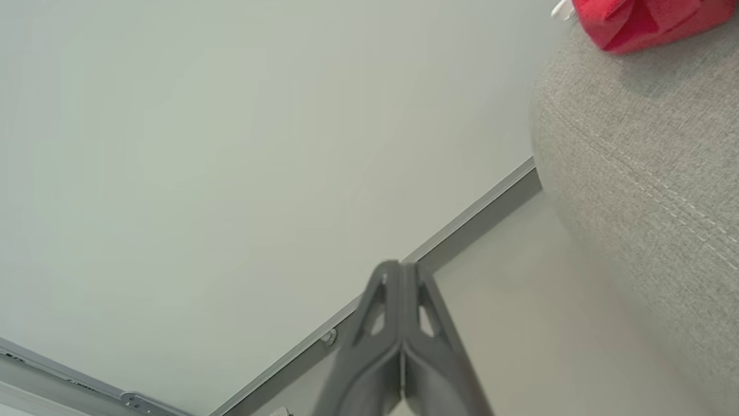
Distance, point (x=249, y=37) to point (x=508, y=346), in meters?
They're about 0.520m apart.

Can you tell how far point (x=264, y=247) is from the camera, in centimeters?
About 72.7cm from the camera.

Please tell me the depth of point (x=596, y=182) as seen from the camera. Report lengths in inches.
11.2in or so.

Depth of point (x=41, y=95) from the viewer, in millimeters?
I'd estimate 568mm.

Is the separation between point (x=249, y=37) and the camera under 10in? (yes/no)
No

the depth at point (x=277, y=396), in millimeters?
It's roughly 920mm from the lens.

